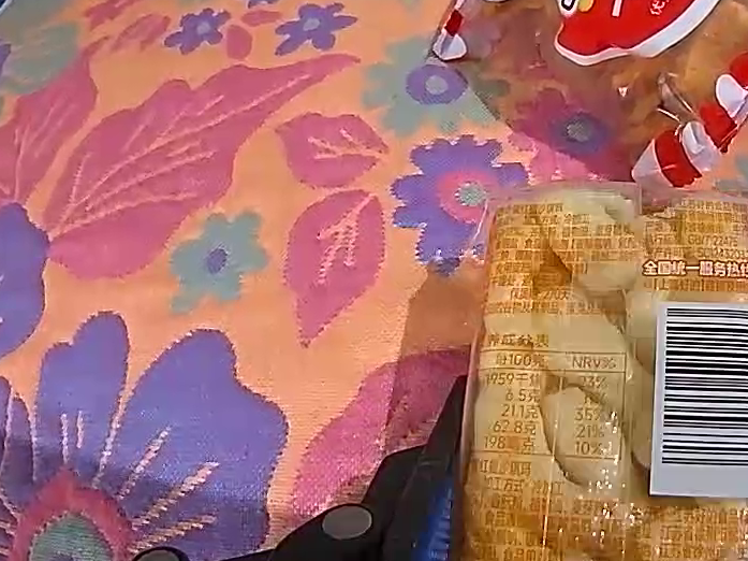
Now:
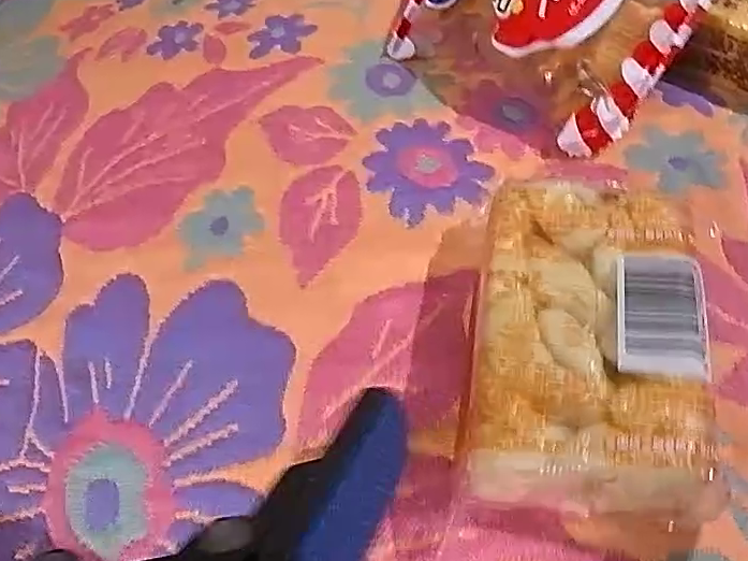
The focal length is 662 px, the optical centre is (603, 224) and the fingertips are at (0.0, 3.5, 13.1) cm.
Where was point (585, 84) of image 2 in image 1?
[668, 104]
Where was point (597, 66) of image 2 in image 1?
[684, 81]
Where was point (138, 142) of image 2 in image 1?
[141, 149]
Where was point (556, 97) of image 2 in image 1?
[632, 115]
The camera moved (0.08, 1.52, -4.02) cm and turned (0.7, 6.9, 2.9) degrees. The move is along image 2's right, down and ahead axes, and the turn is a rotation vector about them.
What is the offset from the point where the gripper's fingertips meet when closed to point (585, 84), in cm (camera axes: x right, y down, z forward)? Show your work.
Match in image 1: (668, 104)
Lens distortion: small
Corrected for the turn = (668, 104) rotated by (-0.7, -6.9, -2.9) degrees = (582, 112)
Disparity in y = 112 - 84 = 28 px
Pixels from centre = 112 - 224 = -112 px
Depth = (focal length * move down - pixels from centre * move ahead) / disparity = (662 * 1.52 - (-112) * (-4.02)) / 28 = (1006.24 - 450.24) / 28 = 556 / 28 = 19.9 cm
Right of the camera = (x - centre x) * depth / focal length = (585 - 603) * 19.9 / 662 = -0.5 cm
Down from the camera = (y - centre y) * depth / focal length = (84 - 224) * 19.9 / 662 = -4.2 cm
Offset = (right, down, depth) - fingertips = (-0.5, -4.2, 19.9) - (0.0, 3.5, 13.1) = (-0.5, -7.7, 6.8) cm
Would the fingertips close on that exact spot? no
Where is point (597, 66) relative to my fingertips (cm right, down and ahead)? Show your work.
Match in image 1: (684, 81)
Lens distortion: small
Corrected for the turn = (684, 81) rotated by (-0.7, -6.9, -2.9) degrees = (597, 89)
Disparity in y = 89 - 66 = 23 px
Pixels from centre = 89 - 224 = -135 px
Depth = (focal length * move down - pixels from centre * move ahead) / disparity = (662 * 1.52 - (-135) * (-4.02)) / 23 = (1006.24 - 542.7) / 23 = 463.54 / 23 = 20.2 cm
Right of the camera: about -0.2 cm
Down from the camera: about -5.0 cm
Offset = (right, down, depth) - fingertips = (-0.2, -5.0, 20.2) - (0.0, 3.5, 13.1) = (-0.2, -8.5, 7.1) cm
Would the fingertips close on that exact spot? no
